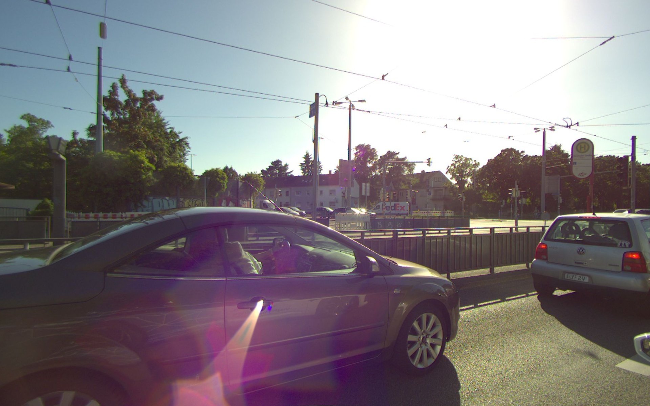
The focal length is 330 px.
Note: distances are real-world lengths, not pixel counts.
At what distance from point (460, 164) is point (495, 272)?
234 ft

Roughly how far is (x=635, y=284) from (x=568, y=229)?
3.83 ft

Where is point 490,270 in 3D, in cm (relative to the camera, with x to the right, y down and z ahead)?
(351, 135, 720)

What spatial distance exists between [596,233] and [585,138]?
557 centimetres

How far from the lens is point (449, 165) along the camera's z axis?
75.8 meters

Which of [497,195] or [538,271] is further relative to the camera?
[497,195]

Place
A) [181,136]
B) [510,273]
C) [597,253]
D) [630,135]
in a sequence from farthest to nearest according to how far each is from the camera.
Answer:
[181,136] > [630,135] > [510,273] > [597,253]

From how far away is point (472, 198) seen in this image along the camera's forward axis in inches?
2393

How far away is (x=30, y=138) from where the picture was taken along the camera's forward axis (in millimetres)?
36381

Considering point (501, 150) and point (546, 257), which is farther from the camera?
point (501, 150)

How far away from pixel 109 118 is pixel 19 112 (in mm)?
23175

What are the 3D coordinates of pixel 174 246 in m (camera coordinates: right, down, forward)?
(-1.47, 0.38, 3.21)

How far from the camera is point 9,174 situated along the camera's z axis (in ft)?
108

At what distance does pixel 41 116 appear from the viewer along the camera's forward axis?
37207mm

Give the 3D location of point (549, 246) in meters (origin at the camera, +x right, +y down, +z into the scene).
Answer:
(3.73, 0.67, 5.59)

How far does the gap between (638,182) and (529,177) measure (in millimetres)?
37579

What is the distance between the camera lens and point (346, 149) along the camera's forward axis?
34852 mm

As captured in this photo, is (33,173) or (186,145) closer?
(33,173)

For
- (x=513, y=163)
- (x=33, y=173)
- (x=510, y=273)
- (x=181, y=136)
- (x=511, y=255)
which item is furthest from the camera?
(x=513, y=163)

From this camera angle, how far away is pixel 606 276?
4.86 meters

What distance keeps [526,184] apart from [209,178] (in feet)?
195

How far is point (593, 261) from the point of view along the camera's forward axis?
5.05 metres

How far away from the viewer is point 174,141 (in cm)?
4832
